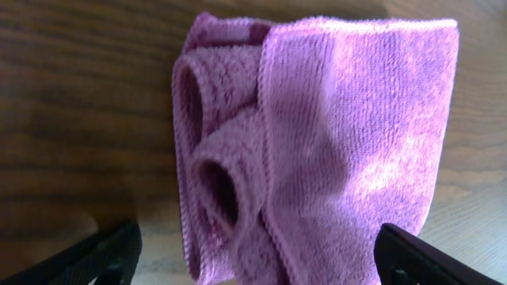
How far does the arm still need to advance before the fingertips are even with the purple cloth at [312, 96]?
[A] 52 millimeters
[B] 11 millimeters
[C] 24 millimeters
[D] 5 millimeters
C
gripper axis vs the purple cloth: inside 40 millimeters?
[A] No
[B] Yes
A
